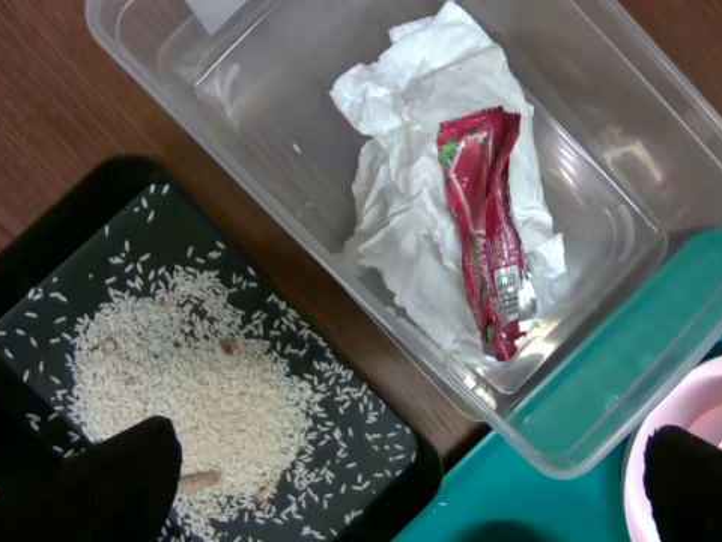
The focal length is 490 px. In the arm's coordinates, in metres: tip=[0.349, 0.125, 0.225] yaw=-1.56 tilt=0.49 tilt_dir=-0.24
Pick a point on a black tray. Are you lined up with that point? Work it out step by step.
Black tray: pixel (23, 331)
Spot straight below the gripper: (368, 328)
Gap right in the picture ≈ -0.213 m
Gap up in the picture ≈ -0.001 m
Picture right, in the arm's axes = (cos(yaw), sin(yaw)) = (cos(-1.56), sin(-1.56)) = (0.011, -1.000)
Picture up, in the arm's axes = (-sin(yaw), cos(yaw)) = (1.000, 0.011)
Move = gap right × picture right + gap up × picture up = -0.213 × (0.011, -1.000) + (-0.001) × (1.000, 0.011) = (-0.003, 0.213) m
New position = tip + move = (0.349, 0.125) + (-0.003, 0.213) = (0.346, 0.338) m
Length of the move = √((-0.003)² + 0.213²) = 0.213 m
Lined up (within 0.02 m)? 0.213 ≥ 0.02, so no
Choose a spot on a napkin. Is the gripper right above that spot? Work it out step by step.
Napkin: pixel (414, 179)
Spot straight below the gripper: (368, 328)
Gap right in the picture ≈ 0.023 m
Gap up in the picture ≈ 0.088 m
Picture right, in the arm's axes = (cos(yaw), sin(yaw)) = (cos(-1.56), sin(-1.56)) = (0.011, -1.000)
Picture up, in the arm's axes = (-sin(yaw), cos(yaw)) = (1.000, 0.011)
Move = gap right × picture right + gap up × picture up = 0.023 × (0.011, -1.000) + 0.088 × (1.000, 0.011) = (0.088, -0.022) m
New position = tip + move = (0.349, 0.125) + (0.088, -0.022) = (0.437, 0.103) m
Length of the move = √(0.088² + (-0.022)²) = 0.091 m
Lined up (within 0.02 m)? 0.091 ≥ 0.02, so no
